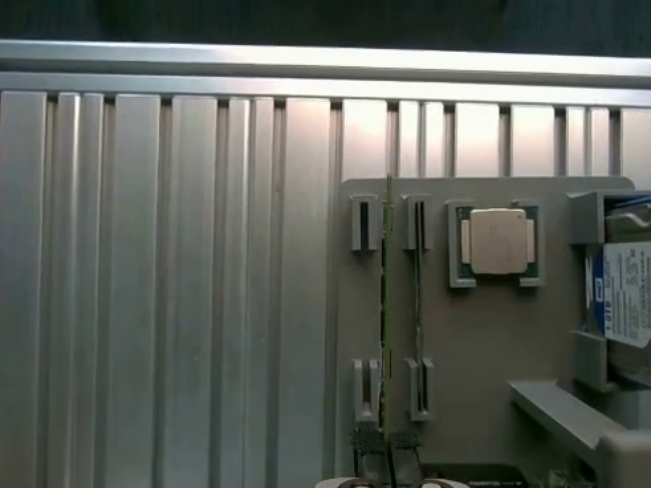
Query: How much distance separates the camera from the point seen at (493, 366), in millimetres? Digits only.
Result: 350
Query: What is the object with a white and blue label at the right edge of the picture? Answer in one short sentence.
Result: It is a hard drive.
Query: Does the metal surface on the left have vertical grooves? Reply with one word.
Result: Yes
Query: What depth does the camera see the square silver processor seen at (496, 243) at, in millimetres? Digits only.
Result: 339
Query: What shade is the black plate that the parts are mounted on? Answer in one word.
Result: Gray
